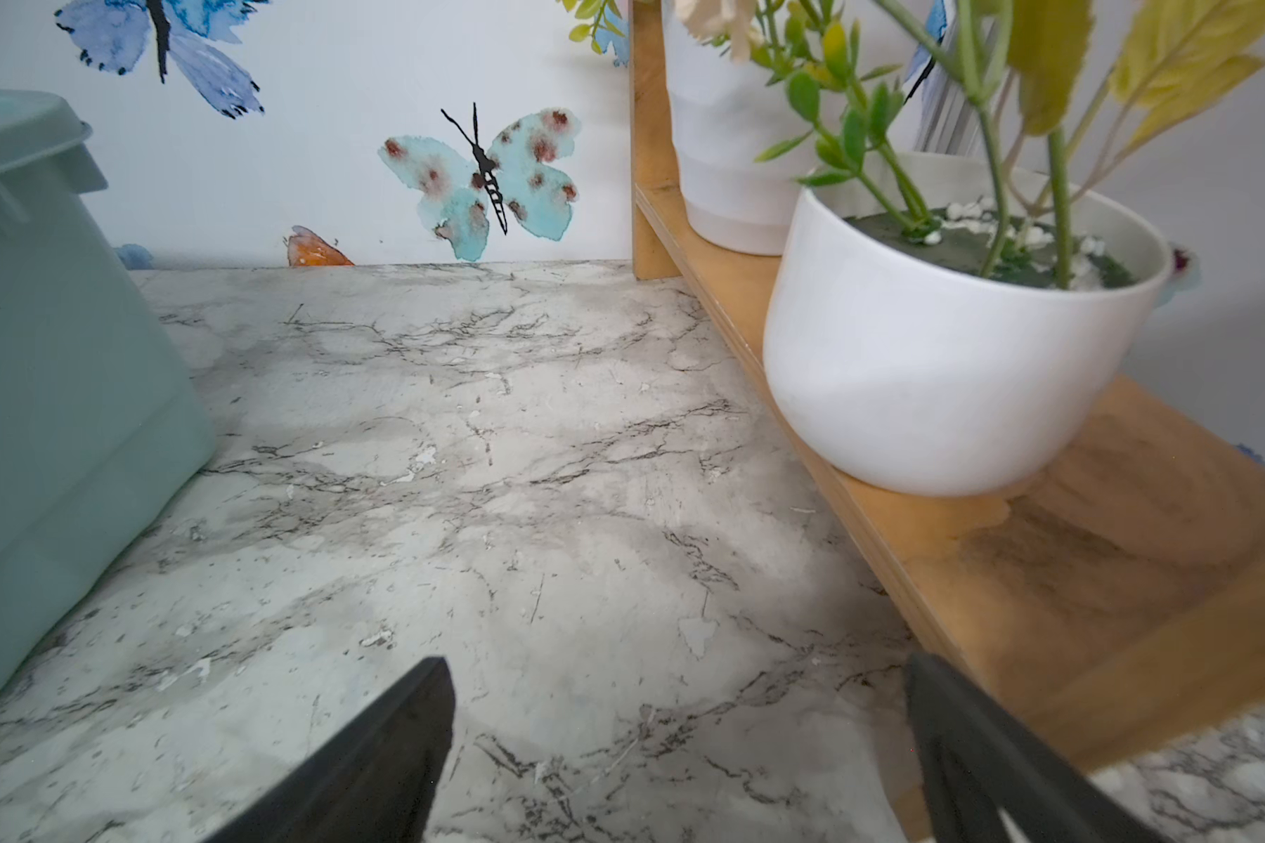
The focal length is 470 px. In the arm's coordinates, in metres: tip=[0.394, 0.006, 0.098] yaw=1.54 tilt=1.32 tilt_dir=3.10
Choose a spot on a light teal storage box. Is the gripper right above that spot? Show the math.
Light teal storage box: at (119, 446)
Going straight down, the gripper lands at: (655, 808)
Gap right in the picture ≈ -0.226 m
Gap up in the picture ≈ 0.098 m
Picture right, in the arm's axes = (cos(yaw), sin(yaw)) = (cos(1.54), sin(1.54)) = (0.031, 1.000)
Picture up, in the arm's axes = (-sin(yaw), cos(yaw)) = (-1.000, 0.031)
Move = gap right * picture right + gap up * picture up = -0.226 * (0.031, 1.000) + 0.098 * (-1.000, 0.031) = (-0.105, -0.223) m
Target = tip + move = (0.394, 0.006) + (-0.105, -0.223) = (0.289, -0.217) m
Length of the move = sqrt((-0.105)^2 + (-0.223)^2) = 0.246 m
Lined up (within 0.02 m)? 0.246 >= 0.02, so no
